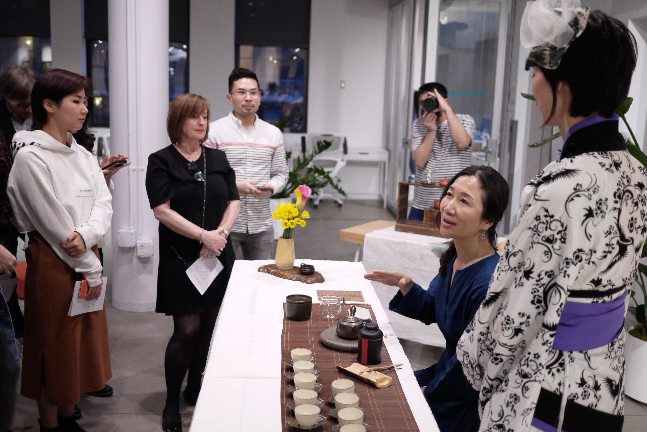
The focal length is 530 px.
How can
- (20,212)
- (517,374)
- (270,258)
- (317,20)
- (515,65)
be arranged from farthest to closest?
1. (317,20)
2. (515,65)
3. (270,258)
4. (20,212)
5. (517,374)

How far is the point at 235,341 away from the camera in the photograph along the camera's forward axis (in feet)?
4.99

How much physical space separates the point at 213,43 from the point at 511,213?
583 centimetres

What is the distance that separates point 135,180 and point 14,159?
148cm

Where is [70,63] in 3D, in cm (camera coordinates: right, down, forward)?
(-407, -245, 853)

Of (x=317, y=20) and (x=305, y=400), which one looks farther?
(x=317, y=20)

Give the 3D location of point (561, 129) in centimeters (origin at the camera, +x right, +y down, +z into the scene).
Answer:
(45, -17, 101)

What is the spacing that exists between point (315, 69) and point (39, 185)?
721cm

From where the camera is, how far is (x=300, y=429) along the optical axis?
1087mm

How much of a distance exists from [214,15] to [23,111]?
6.36 m

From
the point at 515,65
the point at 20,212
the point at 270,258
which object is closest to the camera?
the point at 20,212

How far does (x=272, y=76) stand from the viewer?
29.6 feet

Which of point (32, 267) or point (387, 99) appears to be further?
point (387, 99)

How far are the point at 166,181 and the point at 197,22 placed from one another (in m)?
6.91

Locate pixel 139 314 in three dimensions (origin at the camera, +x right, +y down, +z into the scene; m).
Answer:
(-1.22, 0.65, 3.51)

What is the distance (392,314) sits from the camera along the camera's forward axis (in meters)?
3.14

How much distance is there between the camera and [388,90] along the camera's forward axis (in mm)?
8430

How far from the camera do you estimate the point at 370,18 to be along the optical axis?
8.52m

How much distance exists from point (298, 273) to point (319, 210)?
17.8ft

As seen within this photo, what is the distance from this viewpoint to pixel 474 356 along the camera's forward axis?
1069 millimetres

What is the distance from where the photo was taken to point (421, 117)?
3176 mm

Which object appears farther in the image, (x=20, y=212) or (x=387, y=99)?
(x=387, y=99)

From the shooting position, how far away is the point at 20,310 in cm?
245
